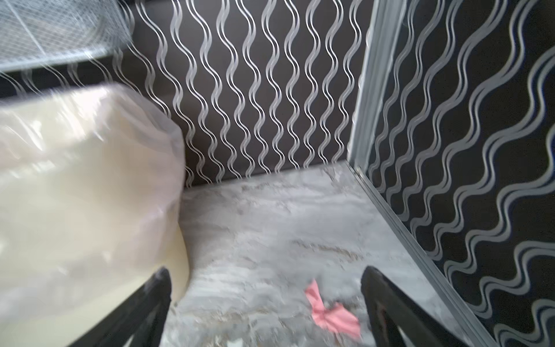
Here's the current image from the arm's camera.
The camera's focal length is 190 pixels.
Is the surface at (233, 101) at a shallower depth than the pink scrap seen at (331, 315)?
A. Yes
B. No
B. No
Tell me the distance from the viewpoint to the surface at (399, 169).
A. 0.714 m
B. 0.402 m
B. 0.402 m
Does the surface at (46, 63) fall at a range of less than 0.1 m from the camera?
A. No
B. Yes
A. No
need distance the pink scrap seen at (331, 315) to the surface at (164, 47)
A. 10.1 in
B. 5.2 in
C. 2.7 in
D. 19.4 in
D. 19.4 in
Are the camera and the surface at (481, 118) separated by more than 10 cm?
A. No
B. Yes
B. Yes
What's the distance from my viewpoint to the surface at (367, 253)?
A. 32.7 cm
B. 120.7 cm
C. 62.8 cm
A. 32.7 cm
